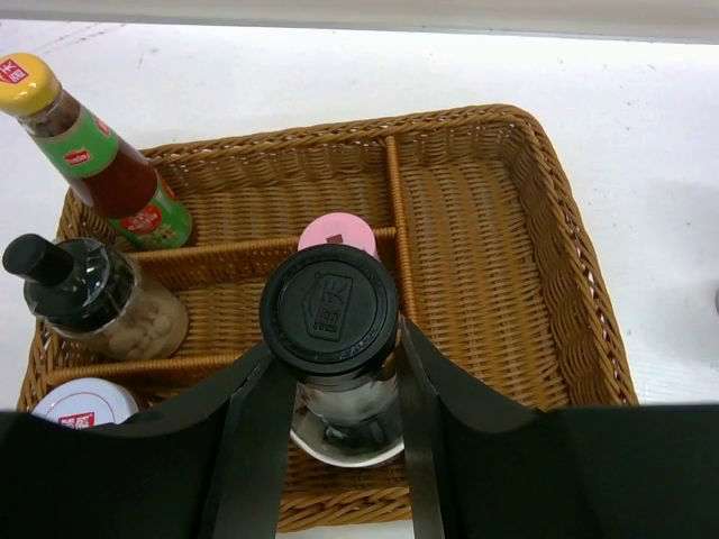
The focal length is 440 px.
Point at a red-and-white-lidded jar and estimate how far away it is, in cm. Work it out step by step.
Position in the image: (83, 402)
Edges: (32, 410), (132, 396)
Span in the image = sqrt((132 - 32)^2 + (410 - 396)^2) = 101 px
Real span ≈ 5.6 cm
Depth = focal length * real span / span in the image = 440 * 5.6 / 101 = 24.4 cm
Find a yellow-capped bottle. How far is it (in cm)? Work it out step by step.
Position in the image: (79, 146)
Edges: (65, 179), (113, 130)
Span in the image = sqrt((113 - 65)^2 + (179 - 130)^2) = 69 px
Real span ≈ 4.3 cm
Depth = focal length * real span / span in the image = 440 * 4.3 / 69 = 27.4 cm
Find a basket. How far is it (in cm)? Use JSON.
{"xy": [567, 293], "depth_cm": 31.3}
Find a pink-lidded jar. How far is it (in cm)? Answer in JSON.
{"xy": [337, 234], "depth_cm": 26.4}
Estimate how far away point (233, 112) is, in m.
0.466
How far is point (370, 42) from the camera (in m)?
0.492
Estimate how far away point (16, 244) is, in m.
0.239
